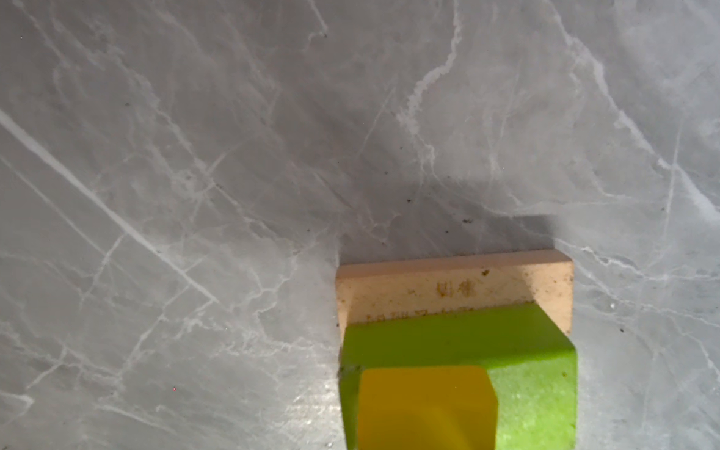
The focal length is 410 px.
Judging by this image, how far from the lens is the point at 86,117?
0.438ft

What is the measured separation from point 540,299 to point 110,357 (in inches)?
5.58

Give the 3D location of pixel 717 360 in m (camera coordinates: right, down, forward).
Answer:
(0.142, 0.050, 0.139)

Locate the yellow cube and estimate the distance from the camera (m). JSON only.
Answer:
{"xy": [426, 431], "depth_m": 0.082}

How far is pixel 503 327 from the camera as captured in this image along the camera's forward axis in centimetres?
11.1

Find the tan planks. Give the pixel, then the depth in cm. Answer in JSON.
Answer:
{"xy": [426, 282], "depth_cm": 12.4}

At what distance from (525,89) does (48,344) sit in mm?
171

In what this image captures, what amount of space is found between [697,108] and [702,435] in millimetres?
125

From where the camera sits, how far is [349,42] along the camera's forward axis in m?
0.125

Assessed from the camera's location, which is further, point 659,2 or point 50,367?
point 50,367

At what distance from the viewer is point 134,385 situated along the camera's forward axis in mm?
151

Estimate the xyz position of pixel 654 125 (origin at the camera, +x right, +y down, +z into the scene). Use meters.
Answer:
(0.098, -0.031, 0.124)

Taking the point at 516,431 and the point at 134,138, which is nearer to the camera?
the point at 516,431

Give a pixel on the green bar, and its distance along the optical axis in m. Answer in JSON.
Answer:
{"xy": [536, 394], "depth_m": 0.097}

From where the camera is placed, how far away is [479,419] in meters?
0.081

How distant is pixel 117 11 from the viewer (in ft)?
0.417

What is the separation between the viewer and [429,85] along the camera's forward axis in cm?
12.6

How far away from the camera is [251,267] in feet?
0.461

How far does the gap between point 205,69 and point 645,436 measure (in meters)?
0.202
